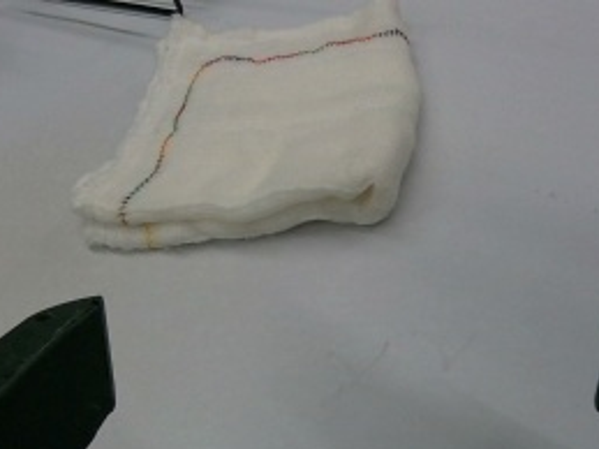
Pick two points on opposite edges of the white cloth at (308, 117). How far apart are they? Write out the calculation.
Physical size ≈ 13.0 cm
Endpoints: (128, 136), (416, 107)
Size in pixels = √((416 − 128)² + (136 − 107)²) = 289 px
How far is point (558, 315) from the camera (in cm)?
14.4
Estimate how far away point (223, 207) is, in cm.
18.6
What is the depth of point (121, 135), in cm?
26.3
